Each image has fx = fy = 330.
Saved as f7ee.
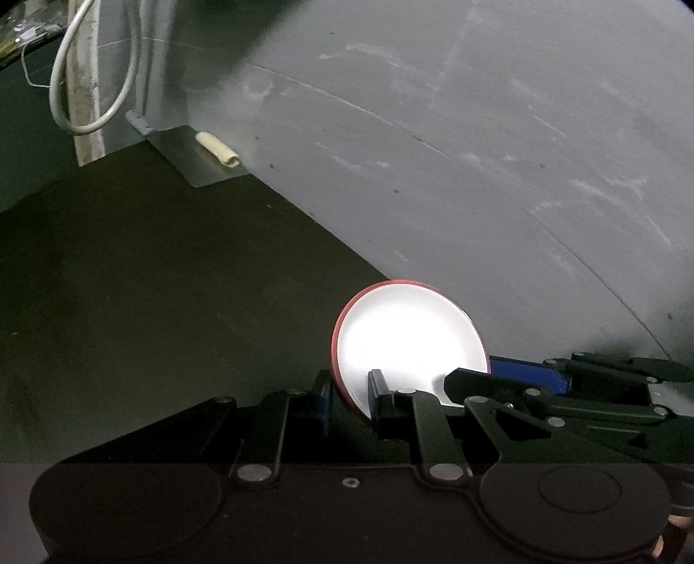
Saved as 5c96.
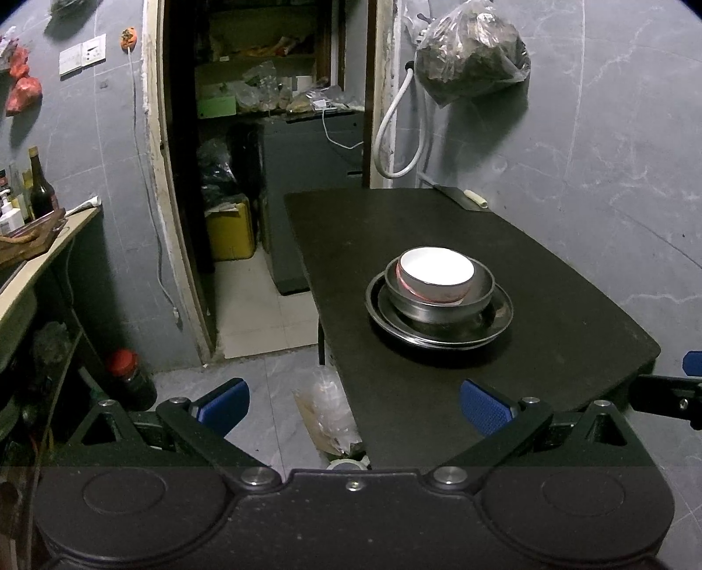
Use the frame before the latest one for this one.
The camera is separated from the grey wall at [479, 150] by 22.5 cm.
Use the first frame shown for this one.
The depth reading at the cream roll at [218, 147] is 39.3 cm.
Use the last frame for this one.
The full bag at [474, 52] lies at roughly 48.2 cm from the camera.
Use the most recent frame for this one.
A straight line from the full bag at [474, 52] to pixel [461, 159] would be 35.8 cm long.
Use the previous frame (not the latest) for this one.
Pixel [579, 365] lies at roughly 14.6 cm from the camera.
